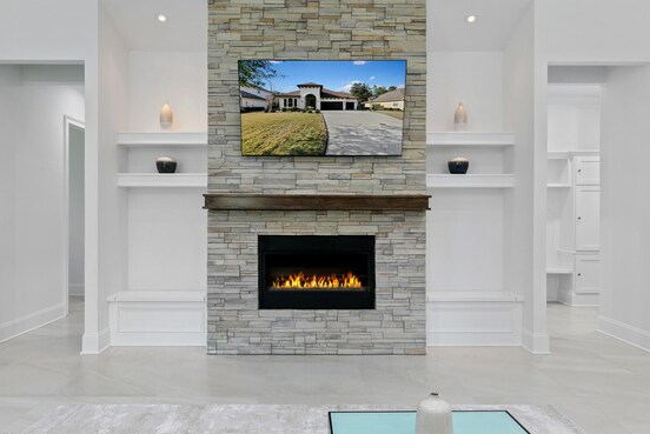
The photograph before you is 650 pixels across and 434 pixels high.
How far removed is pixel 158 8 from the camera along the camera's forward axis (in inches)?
176

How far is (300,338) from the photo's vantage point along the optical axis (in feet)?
14.5

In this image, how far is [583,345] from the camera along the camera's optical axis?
186 inches

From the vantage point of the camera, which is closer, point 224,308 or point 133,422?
point 133,422

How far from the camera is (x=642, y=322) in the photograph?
15.3 feet

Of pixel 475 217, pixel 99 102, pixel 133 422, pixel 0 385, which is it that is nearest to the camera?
pixel 133 422

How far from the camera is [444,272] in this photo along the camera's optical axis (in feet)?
16.9

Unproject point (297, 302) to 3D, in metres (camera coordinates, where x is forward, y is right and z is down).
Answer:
(4.46, -0.26, 0.79)

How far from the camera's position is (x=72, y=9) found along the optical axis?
4301 mm

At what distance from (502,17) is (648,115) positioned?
5.39 ft

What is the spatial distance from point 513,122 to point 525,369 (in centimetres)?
241

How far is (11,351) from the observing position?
434 cm

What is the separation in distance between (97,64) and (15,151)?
143 centimetres

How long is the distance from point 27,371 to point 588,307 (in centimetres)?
637

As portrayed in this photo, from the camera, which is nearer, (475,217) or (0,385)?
(0,385)

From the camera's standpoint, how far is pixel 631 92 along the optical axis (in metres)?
4.81

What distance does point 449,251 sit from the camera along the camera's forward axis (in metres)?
5.17

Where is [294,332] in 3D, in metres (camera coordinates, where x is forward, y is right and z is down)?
(4.41, -0.27, 1.05)

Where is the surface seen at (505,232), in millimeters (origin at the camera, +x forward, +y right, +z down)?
(5113, 1884, 159)

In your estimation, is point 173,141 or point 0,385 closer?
point 0,385

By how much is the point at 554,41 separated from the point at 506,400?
3196 mm

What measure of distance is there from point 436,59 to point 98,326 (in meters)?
4.28

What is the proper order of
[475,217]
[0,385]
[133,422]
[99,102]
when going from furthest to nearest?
1. [475,217]
2. [99,102]
3. [0,385]
4. [133,422]
